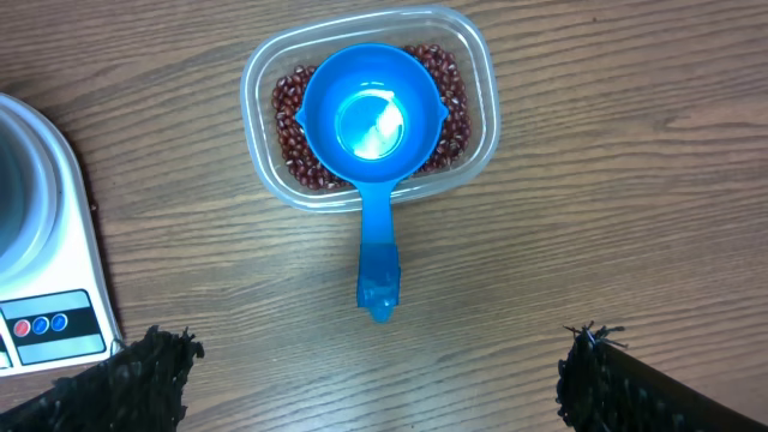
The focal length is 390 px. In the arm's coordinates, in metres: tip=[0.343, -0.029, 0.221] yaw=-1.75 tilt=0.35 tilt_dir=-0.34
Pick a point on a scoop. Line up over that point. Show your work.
Scoop: at (372, 114)
Spot straight below the gripper: (367, 250)
Offset right in the image ≈ 0.003 m
Offset up in the image ≈ 0.090 m
Image right, in the arm's axes = (cos(yaw), sin(yaw)) = (cos(-1.75), sin(-1.75)) = (-0.178, -0.984)
Image up, in the arm's axes = (-sin(yaw), cos(yaw)) = (0.984, -0.178)
Move = offset right * image right + offset up * image up = 0.003 * (-0.178, -0.984) + 0.090 * (0.984, -0.178) = (0.088, -0.019) m
Target = tip + move = (0.343, -0.029) + (0.088, -0.019) = (0.431, -0.048) m
Length of the move = sqrt(0.088^2 + (-0.019)^2) = 0.090 m
Lined up already (within 0.02 m)? 0.090 >= 0.02, so no
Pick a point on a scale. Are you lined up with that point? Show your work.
Scale: at (60, 331)
Spot straight below the gripper: (367, 250)
Offset right in the image ≈ -0.238 m
Offset up in the image ≈ -0.077 m
Image right, in the arm's axes = (cos(yaw), sin(yaw)) = (cos(-1.75), sin(-1.75)) = (-0.178, -0.984)
Image up, in the arm's axes = (-sin(yaw), cos(yaw)) = (0.984, -0.178)
Move = offset right * image right + offset up * image up = -0.238 * (-0.178, -0.984) + (-0.077) * (0.984, -0.178) = (-0.033, 0.248) m
Target = tip + move = (0.343, -0.029) + (-0.033, 0.248) = (0.310, 0.219) m
Length of the move = sqrt((-0.033)^2 + 0.248^2) = 0.250 m
Lined up (within 0.02 m)? 0.250 >= 0.02, so no
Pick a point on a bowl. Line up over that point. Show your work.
Bowl: at (430, 24)
Spot straight below the gripper: (367, 250)
Offset right in the image ≈ 0.037 m
Offset up in the image ≈ 0.141 m
Image right, in the arm's axes = (cos(yaw), sin(yaw)) = (cos(-1.75), sin(-1.75)) = (-0.178, -0.984)
Image up, in the arm's axes = (-sin(yaw), cos(yaw)) = (0.984, -0.178)
Move = offset right * image right + offset up * image up = 0.037 * (-0.178, -0.984) + 0.141 * (0.984, -0.178) = (0.132, -0.062) m
Target = tip + move = (0.343, -0.029) + (0.132, -0.062) = (0.475, -0.091) m
Length of the move = sqrt(0.132^2 + (-0.062)^2) = 0.146 m
Lined up already (within 0.02 m)? 0.146 >= 0.02, so no
